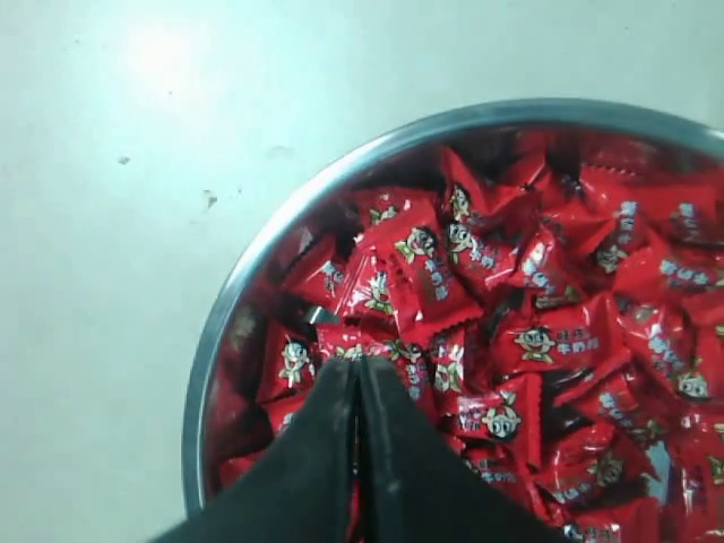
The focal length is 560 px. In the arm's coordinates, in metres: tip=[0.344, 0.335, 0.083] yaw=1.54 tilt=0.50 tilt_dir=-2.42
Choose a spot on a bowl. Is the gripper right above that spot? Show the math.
Bowl: at (622, 136)
Going straight down, the gripper lands at: (432, 342)
Error right in the picture ≈ 0.057 m
Error up in the picture ≈ 0.068 m
Picture right, in the arm's axes = (cos(yaw), sin(yaw)) = (cos(1.54), sin(1.54)) = (0.031, 1.000)
Picture up, in the arm's axes = (-sin(yaw), cos(yaw)) = (-1.000, 0.031)
Move = error right × picture right + error up × picture up = 0.057 × (0.031, 1.000) + 0.068 × (-1.000, 0.031) = (-0.066, 0.059) m
Target = tip + move = (0.344, 0.335) + (-0.066, 0.059) = (0.278, 0.394) m
Length of the move = √((-0.066)² + 0.059²) = 0.089 m
Lined up (within 0.02 m)? 0.089 ≥ 0.02, so no
